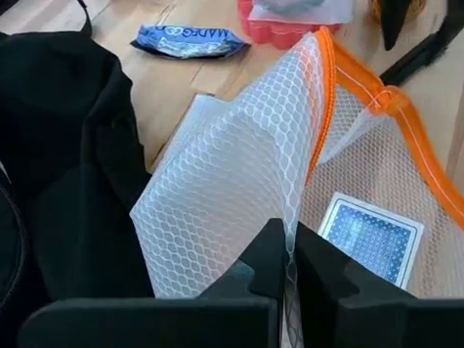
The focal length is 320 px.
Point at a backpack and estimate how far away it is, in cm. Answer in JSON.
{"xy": [45, 176], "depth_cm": 25.1}
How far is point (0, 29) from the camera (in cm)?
41.2
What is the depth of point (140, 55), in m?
0.365
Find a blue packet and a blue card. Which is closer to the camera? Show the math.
Blue packet: pixel (175, 42), depth ≈ 35.5 cm
Blue card: pixel (375, 235), depth ≈ 23.9 cm
Depths: 23.9 < 35.5
Closer: blue card
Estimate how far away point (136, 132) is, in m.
0.267
